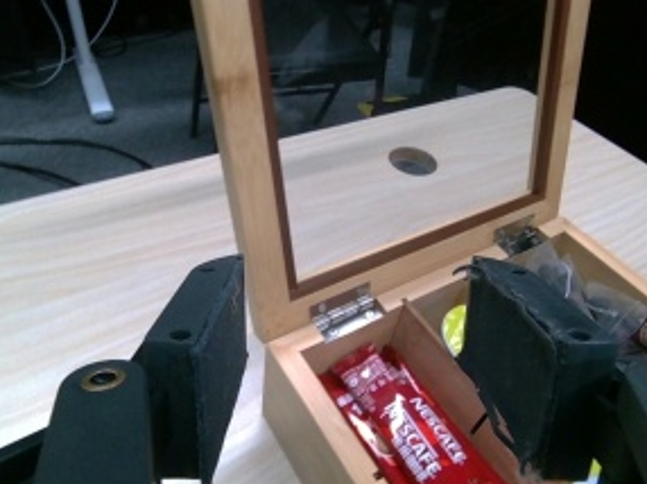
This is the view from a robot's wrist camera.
To grasp the hinge near (351, 310), the gripper must open about 2.0 cm.
As the crow flies, the hinge near (351, 310) to the lid near (335, 234) is 4.3 cm.
